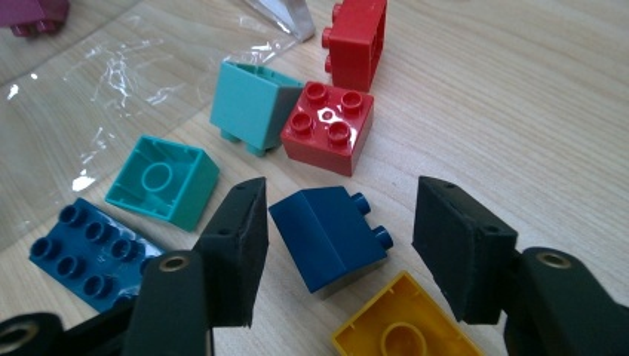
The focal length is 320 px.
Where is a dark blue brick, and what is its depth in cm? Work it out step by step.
Location: (322, 238)
Endpoints: (311, 188), (353, 272)
Apparent size = √((353 - 311)² + (272 - 188)²) = 94 px
Physical size ≈ 3.1 cm
Distance = focal length · physical size / apparent size = 320 · 3.1 / 94 = 10.6 cm
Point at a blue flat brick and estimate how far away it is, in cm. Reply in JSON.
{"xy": [79, 251], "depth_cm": 13.4}
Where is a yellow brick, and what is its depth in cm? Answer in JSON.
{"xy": [401, 330], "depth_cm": 9.7}
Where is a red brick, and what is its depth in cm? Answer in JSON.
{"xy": [330, 126], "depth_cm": 12.8}
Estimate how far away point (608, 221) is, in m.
0.12
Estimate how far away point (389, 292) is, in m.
0.10
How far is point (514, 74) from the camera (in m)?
0.15
